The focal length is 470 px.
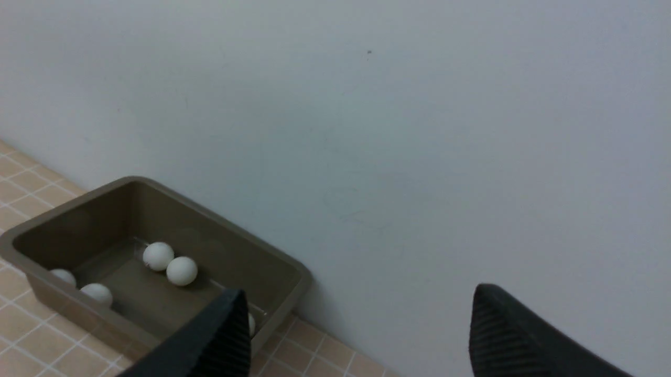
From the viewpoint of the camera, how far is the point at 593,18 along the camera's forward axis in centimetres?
43.0

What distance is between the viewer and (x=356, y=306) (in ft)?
2.175

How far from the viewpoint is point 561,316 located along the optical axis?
55.7cm

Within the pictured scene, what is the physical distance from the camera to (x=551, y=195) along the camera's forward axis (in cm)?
50.6

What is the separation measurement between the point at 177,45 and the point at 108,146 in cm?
21.3

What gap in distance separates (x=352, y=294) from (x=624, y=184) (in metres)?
0.356

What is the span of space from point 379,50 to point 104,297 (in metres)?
0.428

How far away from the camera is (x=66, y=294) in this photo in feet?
1.589

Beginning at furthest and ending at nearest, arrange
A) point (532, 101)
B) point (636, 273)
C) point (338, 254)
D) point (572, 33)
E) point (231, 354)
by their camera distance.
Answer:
point (338, 254)
point (636, 273)
point (532, 101)
point (572, 33)
point (231, 354)

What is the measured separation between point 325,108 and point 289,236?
0.195 metres

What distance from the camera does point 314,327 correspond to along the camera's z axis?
691mm

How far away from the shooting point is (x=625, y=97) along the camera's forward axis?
445 mm

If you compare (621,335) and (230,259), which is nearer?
(621,335)

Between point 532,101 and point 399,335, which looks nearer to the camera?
point 532,101

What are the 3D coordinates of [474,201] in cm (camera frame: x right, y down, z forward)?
(14.6, 0.5, 54.0)

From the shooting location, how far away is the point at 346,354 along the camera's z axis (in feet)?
2.199

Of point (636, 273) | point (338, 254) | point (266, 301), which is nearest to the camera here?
point (636, 273)

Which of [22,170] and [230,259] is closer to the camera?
[230,259]

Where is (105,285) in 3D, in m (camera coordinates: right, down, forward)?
(-0.313, 0.115, 0.621)

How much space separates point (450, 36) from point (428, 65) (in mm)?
35

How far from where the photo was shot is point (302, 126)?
58.0 cm

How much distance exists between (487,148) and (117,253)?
1.701 feet

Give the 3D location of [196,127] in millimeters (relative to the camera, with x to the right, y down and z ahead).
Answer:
(-198, -93, 636)
